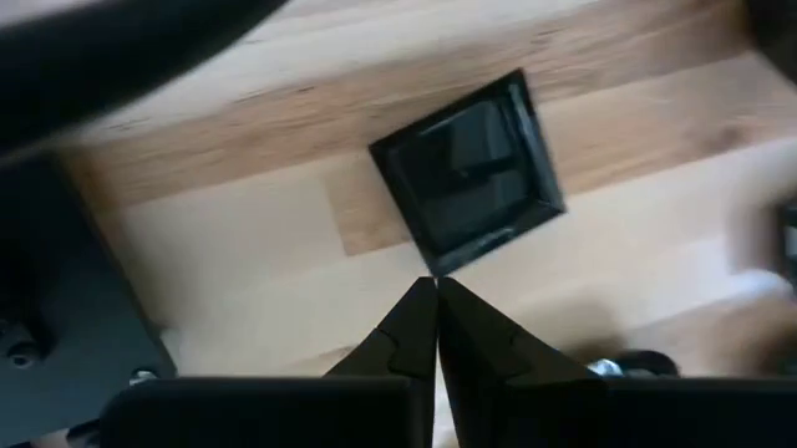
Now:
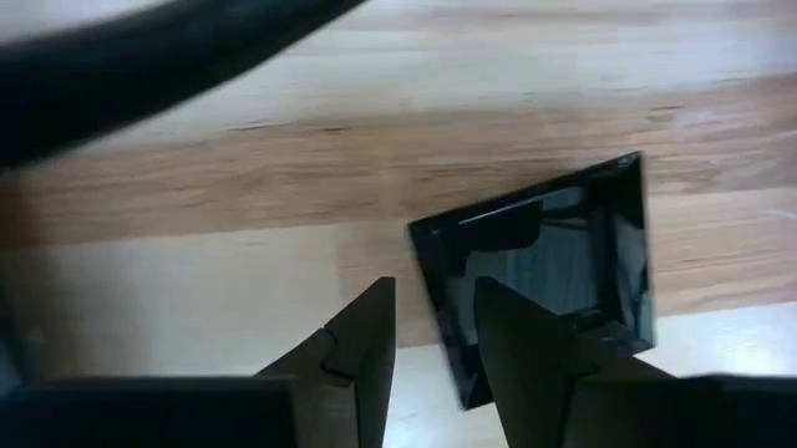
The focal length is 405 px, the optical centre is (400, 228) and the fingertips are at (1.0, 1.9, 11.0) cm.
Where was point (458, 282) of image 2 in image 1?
[417, 189]
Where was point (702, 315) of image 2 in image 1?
[608, 188]
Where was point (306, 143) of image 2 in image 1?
[287, 103]
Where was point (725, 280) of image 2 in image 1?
[619, 159]
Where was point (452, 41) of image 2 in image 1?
[380, 11]
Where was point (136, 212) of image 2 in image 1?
[176, 173]
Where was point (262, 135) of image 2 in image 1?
[254, 102]
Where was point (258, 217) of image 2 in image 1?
[263, 163]
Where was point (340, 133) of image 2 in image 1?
[310, 92]
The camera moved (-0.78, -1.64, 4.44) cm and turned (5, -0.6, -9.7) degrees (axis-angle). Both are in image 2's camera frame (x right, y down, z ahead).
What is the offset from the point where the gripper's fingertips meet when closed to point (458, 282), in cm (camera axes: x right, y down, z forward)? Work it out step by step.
Same point in image 1: (417, 189)
Lens distortion: small
Corrected for the turn = (417, 189) rotated by (-5, 0.6, 9.7) degrees = (424, 228)
Parallax in y = 228 - 282 = -54 px
Pixels from centre = 228 - 228 = 0 px
Depth = (focal length · move down - pixels from centre · move ahead) / parallax = (405 · (-1.64) - 0 · 4.44) / (-54) = (-664.2 - 0) / (-54) = -664.2 / (-54) = 12.3 cm
Right of the camera = (x - centre x) · depth / focal length = (458 - 400) · 12.3 / 405 = 1.8 cm
Down from the camera = (y - centre y) · depth / focal length = (282 - 228) · 12.3 / 405 = 1.6 cm
From the fingertips = (right, down, depth) - fingertips = (1.8, 1.6, 12.3) - (1.0, 1.9, 11.0) = (0.8, -0.3, 1.3) cm
If I closed now, would that point be between the fingertips? maybe
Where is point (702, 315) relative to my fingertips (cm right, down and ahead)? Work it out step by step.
Same point in image 1: (608, 188)
Lens distortion: small
Corrected for the turn = (608, 188) rotated by (-5, 0.6, 9.7) degrees = (614, 259)
Parallax in x = 614 - 702 = -88 px
Pixels from centre = 614 - 400 = 214 px
Depth = (focal length · move right - pixels from centre · move ahead) / parallax = (405 · (-0.78) - 214 · 4.44) / (-88) = (-315.9 - 950.16) / (-88) = -1266.06 / (-88) = 14.4 cm
Right of the camera ≈ 10.9 cm
Down from the camera ≈ 3.1 cm
From the fingertips = (right, down, depth) - fingertips = (10.9, 3.1, 14.4) - (1.0, 1.9, 11.0) = (9.9, 1.2, 3.4) cm
If I closed now, would that point be between the fingertips? no
